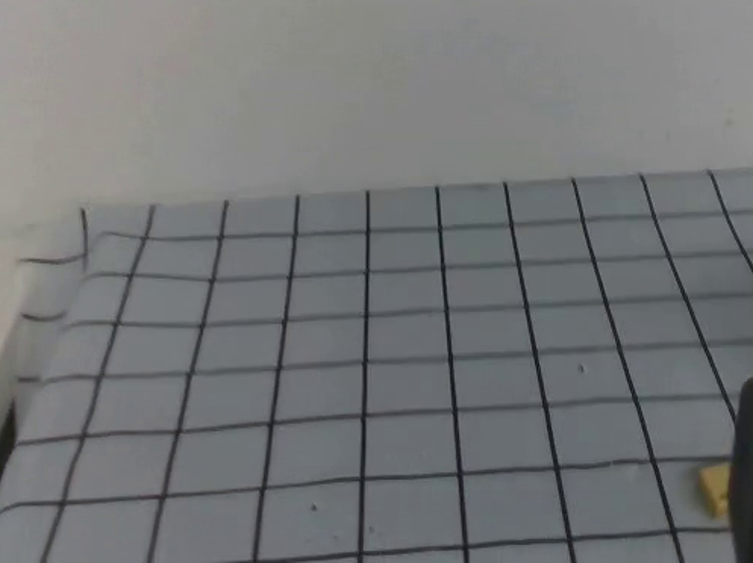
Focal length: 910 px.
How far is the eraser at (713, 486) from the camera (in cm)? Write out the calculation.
Actual span ≈ 2.5 cm
Edge pixels: (713, 465), (713, 518)
Span in pixels = 518 - 465 = 53 px
Distance = focal length · actual span / span in pixels = 910 · 2.5 / 53 = 42.9 cm
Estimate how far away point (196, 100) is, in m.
0.601
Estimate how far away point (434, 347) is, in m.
0.536
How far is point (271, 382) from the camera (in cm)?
51.6
